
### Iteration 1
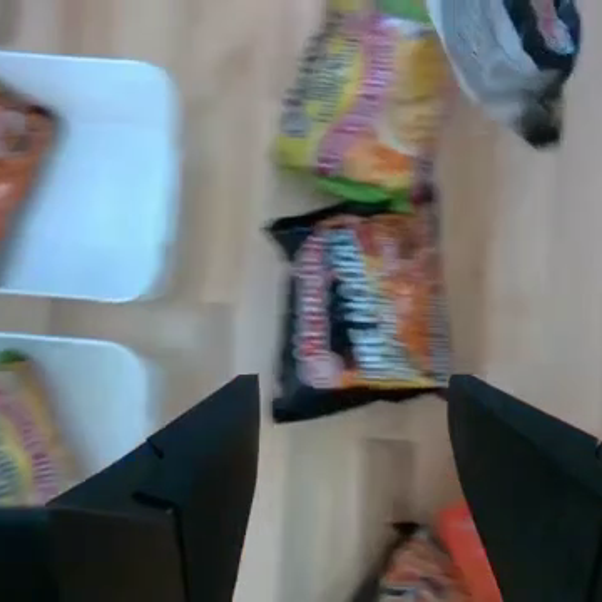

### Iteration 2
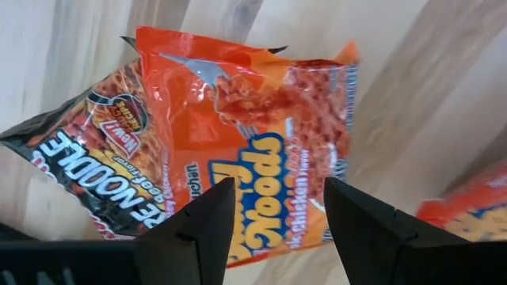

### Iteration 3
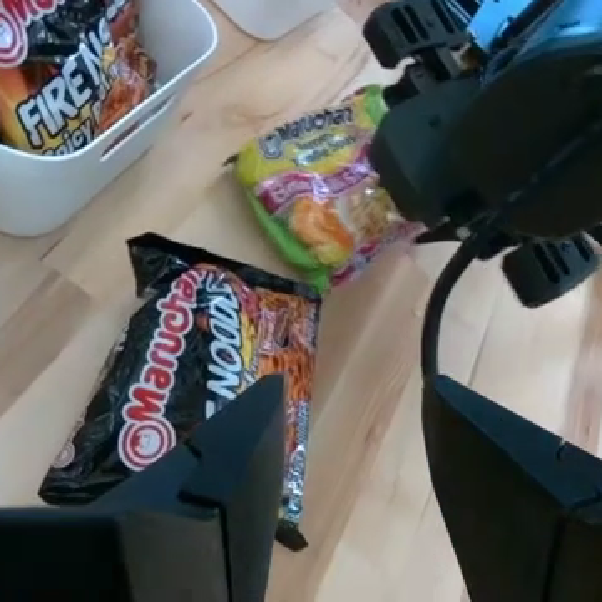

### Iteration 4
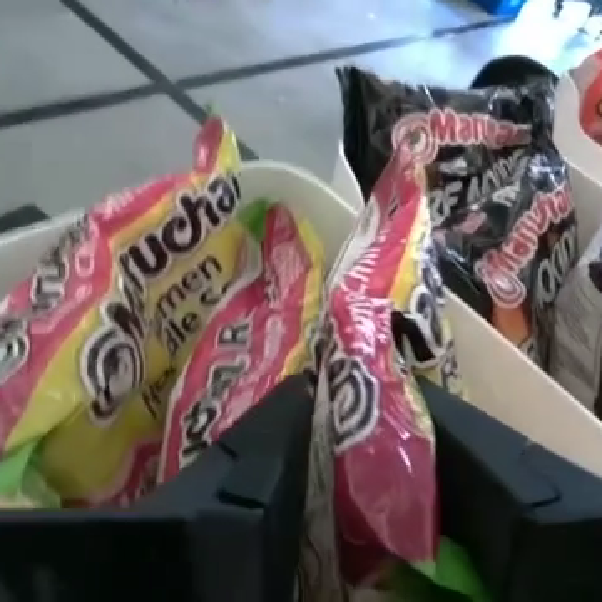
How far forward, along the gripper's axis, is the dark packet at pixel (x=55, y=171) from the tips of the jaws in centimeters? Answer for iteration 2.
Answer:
About 4.2cm along the axis.
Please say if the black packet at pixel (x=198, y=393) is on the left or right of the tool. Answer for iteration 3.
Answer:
Should be left.
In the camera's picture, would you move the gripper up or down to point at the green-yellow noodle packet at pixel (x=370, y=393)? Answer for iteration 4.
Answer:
It has to go up to point at the green-yellow noodle packet at pixel (x=370, y=393).
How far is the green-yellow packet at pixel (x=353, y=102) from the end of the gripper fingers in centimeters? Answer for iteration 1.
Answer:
The green-yellow packet at pixel (x=353, y=102) is 29.8cm away.
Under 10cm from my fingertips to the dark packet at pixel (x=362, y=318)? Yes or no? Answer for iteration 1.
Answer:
no
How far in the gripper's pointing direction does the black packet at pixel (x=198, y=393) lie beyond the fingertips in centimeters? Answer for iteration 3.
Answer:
Close to 11.6cm.
